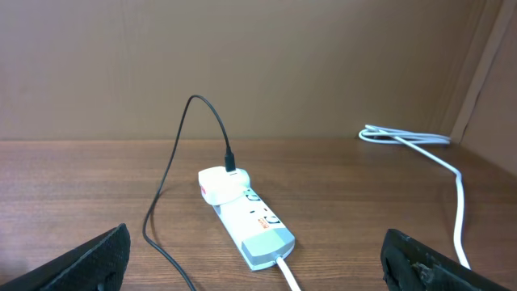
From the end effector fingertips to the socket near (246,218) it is 262 millimetres.
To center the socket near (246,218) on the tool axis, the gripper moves 14 millimetres left and 163 millimetres down.
